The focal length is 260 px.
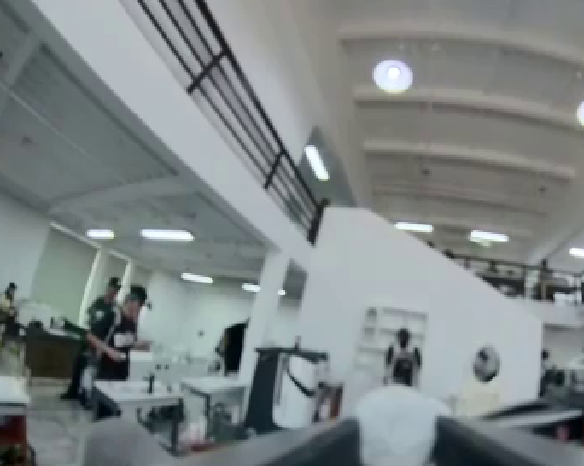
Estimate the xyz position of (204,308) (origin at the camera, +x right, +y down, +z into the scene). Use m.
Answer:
(-2.430, 1.903, 7.045)

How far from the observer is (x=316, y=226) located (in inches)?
188.67

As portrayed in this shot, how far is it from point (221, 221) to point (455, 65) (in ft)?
15.91

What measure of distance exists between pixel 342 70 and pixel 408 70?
69.97 inches

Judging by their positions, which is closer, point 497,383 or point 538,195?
point 497,383

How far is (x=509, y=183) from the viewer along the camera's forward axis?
16.903ft

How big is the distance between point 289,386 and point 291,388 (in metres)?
0.03

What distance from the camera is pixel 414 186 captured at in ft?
22.57

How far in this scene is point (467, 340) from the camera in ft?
9.21

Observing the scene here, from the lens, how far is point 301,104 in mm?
4301

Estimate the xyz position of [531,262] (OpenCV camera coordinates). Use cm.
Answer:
(753.7, 55.4, 585.8)

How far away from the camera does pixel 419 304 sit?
3320 mm

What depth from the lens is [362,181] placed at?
6786 millimetres

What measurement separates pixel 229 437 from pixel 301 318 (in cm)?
207.9

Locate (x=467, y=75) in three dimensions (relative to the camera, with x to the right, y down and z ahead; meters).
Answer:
(2.962, -3.243, 3.977)

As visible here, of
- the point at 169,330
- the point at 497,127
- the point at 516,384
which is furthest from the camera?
the point at 169,330

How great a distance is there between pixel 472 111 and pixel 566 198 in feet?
11.59

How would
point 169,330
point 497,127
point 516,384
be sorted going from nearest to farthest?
1. point 516,384
2. point 497,127
3. point 169,330

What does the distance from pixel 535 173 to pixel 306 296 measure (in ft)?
20.09

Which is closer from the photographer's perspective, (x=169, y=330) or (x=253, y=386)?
(x=253, y=386)

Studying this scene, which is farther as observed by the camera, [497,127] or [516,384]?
[497,127]

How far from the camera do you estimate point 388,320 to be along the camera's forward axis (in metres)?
3.38

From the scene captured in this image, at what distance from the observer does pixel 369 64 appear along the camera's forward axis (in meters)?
4.76
